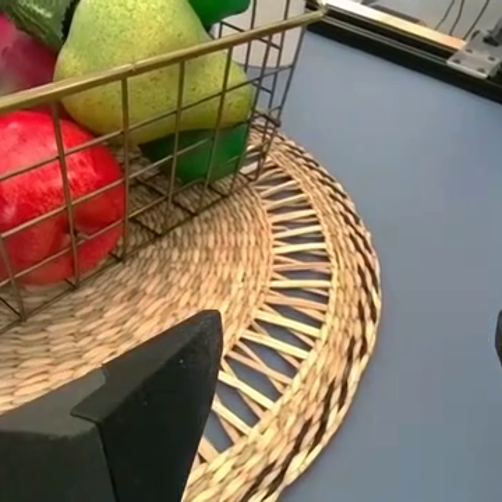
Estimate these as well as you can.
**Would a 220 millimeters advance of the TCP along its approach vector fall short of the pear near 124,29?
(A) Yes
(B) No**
(B) No

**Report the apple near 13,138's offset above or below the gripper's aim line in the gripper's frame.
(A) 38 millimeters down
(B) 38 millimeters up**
(B) 38 millimeters up

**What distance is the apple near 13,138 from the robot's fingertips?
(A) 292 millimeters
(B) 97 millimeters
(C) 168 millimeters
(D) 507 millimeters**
(C) 168 millimeters

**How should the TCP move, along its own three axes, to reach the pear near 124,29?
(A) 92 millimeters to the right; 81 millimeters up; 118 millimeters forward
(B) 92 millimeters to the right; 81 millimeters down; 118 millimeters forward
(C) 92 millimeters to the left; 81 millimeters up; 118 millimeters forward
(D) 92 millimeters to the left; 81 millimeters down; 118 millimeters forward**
(C) 92 millimeters to the left; 81 millimeters up; 118 millimeters forward

